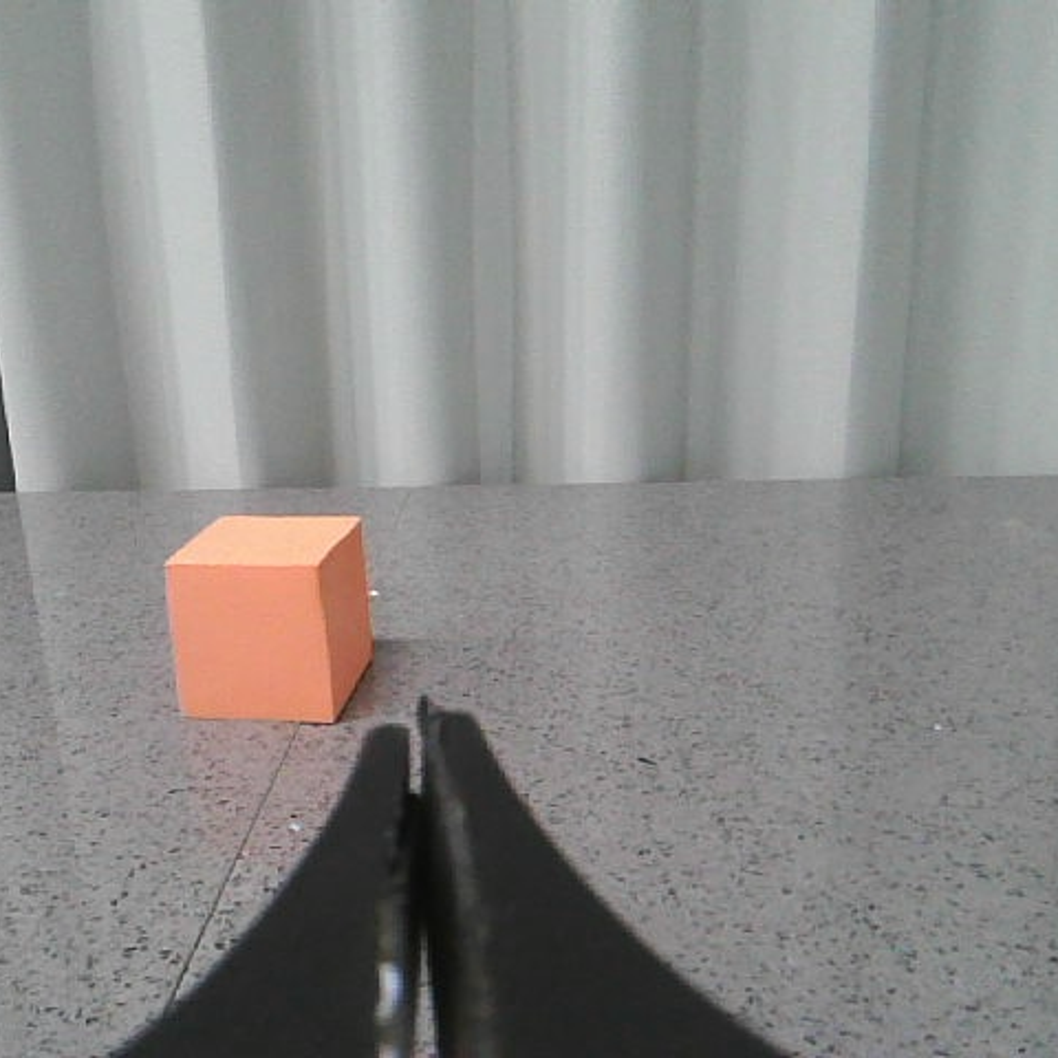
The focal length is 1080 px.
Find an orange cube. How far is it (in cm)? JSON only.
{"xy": [270, 607], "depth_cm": 39.4}
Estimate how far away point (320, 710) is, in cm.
40.2
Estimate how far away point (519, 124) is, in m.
0.658
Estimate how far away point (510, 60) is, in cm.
64.9
